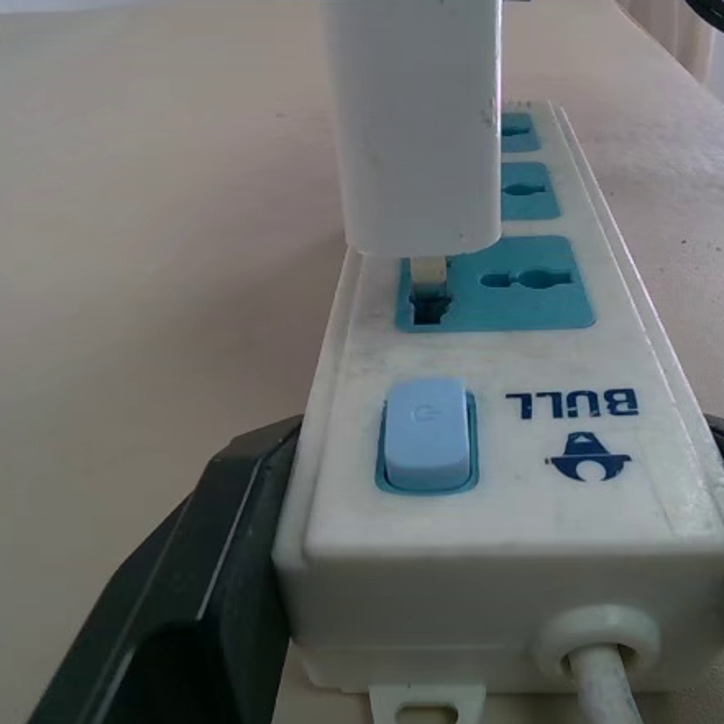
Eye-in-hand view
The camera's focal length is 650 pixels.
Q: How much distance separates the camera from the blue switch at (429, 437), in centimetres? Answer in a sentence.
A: The camera sees the blue switch at (429, 437) at a depth of 8.4 cm.
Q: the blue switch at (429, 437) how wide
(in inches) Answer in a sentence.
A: The true width of the blue switch at (429, 437) is 0.5 in.
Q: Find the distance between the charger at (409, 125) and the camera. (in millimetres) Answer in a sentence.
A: Looking through the camera, the charger at (409, 125) is about 84 mm away.
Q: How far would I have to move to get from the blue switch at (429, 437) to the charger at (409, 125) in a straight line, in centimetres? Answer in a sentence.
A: The distance of the blue switch at (429, 437) from the charger at (409, 125) is about 4.1 cm.
